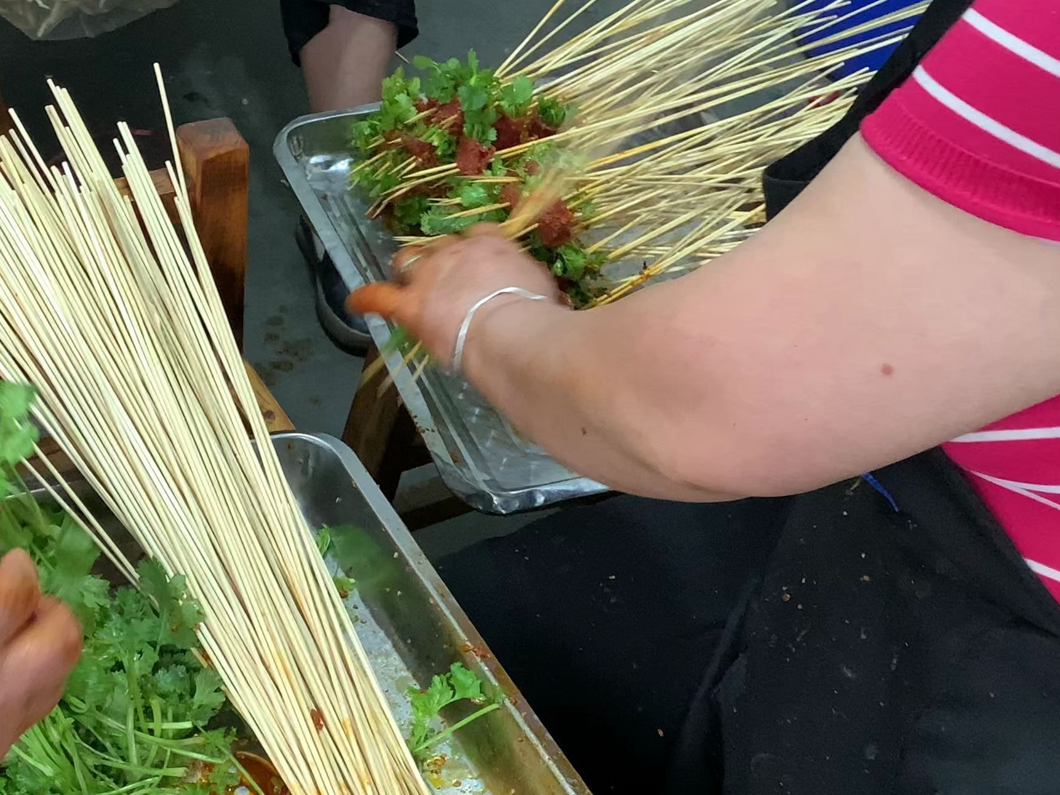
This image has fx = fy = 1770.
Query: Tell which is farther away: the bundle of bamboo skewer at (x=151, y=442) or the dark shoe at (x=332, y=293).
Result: the dark shoe
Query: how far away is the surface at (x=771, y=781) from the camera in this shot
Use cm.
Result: about 78.3 cm
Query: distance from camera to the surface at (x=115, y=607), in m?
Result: about 0.798 m
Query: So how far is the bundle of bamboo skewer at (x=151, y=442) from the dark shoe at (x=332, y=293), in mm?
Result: about 683 mm
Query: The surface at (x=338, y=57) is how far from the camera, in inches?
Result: about 56.9 in
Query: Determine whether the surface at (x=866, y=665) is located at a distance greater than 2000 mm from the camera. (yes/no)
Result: no
